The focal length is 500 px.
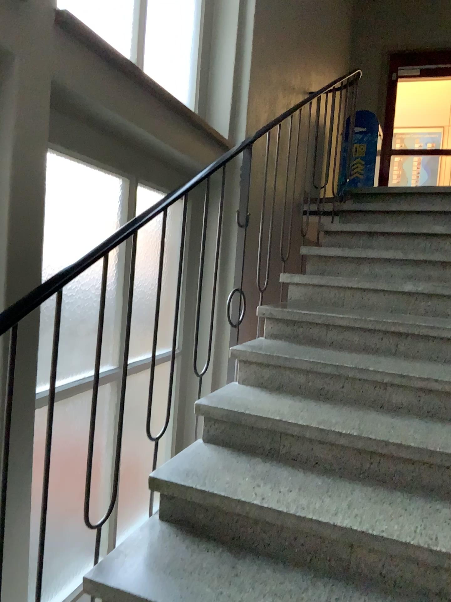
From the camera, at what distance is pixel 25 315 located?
3.55ft

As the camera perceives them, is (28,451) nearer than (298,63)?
Yes

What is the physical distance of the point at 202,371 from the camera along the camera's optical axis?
202cm

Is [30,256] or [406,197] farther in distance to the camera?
[406,197]

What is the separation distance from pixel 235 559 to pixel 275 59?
2.91 m

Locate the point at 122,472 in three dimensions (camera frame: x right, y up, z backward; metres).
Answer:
(-0.45, -0.78, -2.17)

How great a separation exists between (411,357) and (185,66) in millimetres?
1879

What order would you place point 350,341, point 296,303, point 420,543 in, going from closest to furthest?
point 420,543, point 350,341, point 296,303

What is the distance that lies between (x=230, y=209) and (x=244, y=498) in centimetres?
168

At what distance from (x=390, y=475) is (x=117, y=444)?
0.88 metres

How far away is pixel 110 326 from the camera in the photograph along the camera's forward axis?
1.83 metres

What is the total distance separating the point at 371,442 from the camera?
65.4 inches

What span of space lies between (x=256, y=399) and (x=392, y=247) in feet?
4.67

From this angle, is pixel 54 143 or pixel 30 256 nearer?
pixel 30 256

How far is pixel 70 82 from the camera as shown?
149cm

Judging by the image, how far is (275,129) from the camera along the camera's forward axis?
8.33 ft

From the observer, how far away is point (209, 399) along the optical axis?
194cm

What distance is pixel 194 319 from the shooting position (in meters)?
1.97

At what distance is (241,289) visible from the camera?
7.91ft

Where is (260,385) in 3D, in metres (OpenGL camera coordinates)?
(0.15, -0.39, -2.12)

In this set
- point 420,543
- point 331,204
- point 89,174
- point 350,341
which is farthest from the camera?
point 331,204

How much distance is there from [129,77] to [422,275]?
5.70ft

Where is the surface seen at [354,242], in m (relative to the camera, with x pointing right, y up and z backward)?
(0.79, 0.32, -3.02)
